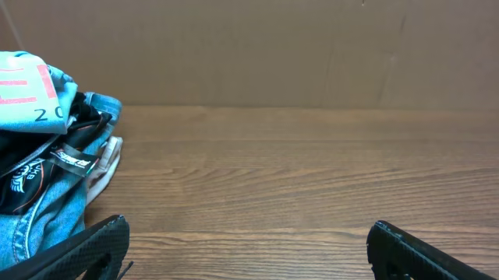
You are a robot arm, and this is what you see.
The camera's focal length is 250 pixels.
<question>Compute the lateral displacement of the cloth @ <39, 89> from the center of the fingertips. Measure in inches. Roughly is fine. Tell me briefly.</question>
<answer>Laterally, the cloth @ <39, 89> lies away from the gripper tips by 8 in to the left.</answer>
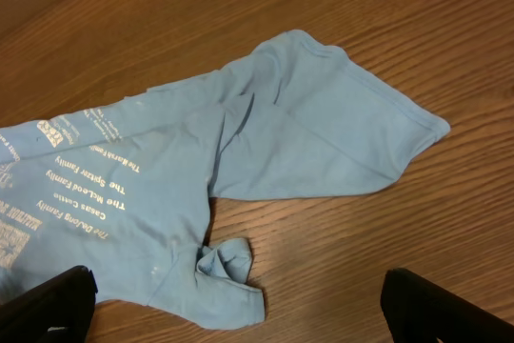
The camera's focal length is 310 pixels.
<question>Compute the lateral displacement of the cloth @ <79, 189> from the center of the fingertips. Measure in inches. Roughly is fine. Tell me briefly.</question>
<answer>Laterally, the cloth @ <79, 189> lies away from the gripper tips by 8 in to the left.</answer>
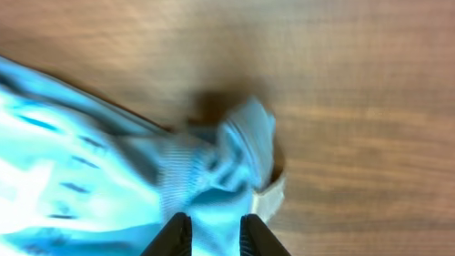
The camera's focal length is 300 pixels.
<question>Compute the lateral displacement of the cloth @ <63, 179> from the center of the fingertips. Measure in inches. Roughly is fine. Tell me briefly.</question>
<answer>Laterally, the cloth @ <63, 179> lies away from the gripper tips by 4 in to the left.</answer>
